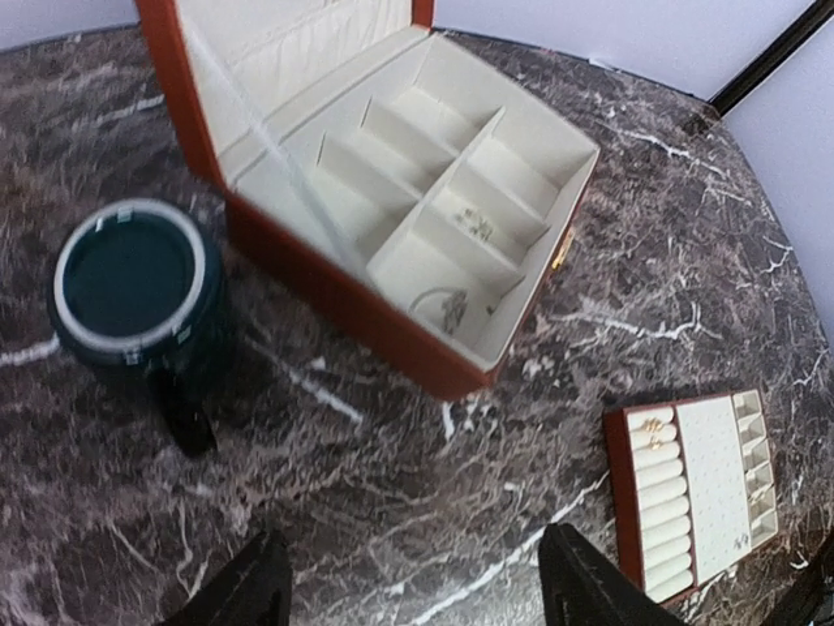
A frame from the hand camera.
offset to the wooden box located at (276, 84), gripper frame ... left 8 cm, up 12 cm, forward 20 cm
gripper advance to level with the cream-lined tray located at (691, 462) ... 15 cm
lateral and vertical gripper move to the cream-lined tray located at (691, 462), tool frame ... right 22 cm, down 13 cm
